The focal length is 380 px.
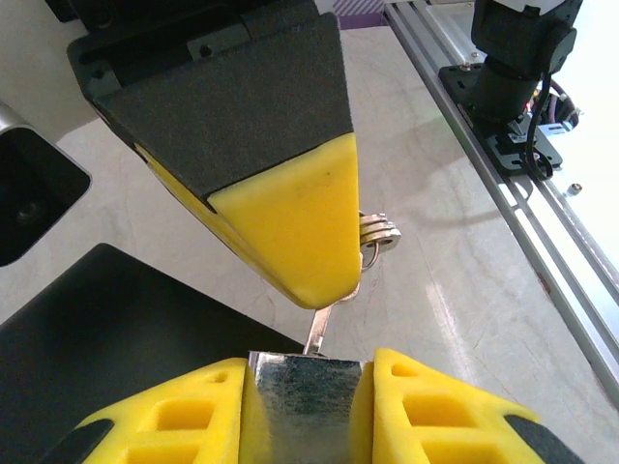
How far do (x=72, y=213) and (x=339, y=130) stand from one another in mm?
391

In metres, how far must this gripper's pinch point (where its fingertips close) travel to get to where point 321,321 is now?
0.015

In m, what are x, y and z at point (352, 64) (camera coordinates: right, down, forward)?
(0.069, -0.241, 0.538)

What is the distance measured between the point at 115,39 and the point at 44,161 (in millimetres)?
46

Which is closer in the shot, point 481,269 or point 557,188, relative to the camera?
point 481,269

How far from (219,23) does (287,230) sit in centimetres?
5.7

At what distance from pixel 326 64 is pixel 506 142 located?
0.408 metres

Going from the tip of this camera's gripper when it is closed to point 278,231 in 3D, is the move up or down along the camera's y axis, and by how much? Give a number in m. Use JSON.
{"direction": "up", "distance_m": 0.036}

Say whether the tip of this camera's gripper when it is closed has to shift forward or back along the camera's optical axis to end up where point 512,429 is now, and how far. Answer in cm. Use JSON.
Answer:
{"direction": "back", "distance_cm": 3.4}

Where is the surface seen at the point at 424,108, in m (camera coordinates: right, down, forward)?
(0.151, -0.157, 0.476)

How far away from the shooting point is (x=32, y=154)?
0.349 feet

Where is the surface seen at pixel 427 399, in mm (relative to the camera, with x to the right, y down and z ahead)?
(23, 31, 70)

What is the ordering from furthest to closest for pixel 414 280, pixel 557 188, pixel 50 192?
pixel 557 188
pixel 414 280
pixel 50 192

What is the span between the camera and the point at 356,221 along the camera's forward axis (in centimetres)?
8.8

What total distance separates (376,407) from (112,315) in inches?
4.04

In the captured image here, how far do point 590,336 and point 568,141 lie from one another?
0.245 m

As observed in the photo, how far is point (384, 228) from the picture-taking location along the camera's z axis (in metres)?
0.107

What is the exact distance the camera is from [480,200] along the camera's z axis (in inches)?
15.19

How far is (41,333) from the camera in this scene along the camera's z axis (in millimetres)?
127

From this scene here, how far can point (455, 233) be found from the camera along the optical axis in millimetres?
363

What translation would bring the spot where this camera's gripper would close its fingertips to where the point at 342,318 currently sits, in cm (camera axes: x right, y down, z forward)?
(3.1, 3.5, 22.1)

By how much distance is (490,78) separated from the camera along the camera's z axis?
41.1 centimetres

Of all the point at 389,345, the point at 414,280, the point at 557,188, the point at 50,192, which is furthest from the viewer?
the point at 557,188

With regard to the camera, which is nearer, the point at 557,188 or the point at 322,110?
the point at 322,110

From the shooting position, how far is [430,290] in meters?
0.328

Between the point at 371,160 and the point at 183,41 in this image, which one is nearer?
the point at 183,41

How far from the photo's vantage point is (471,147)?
43.3 cm
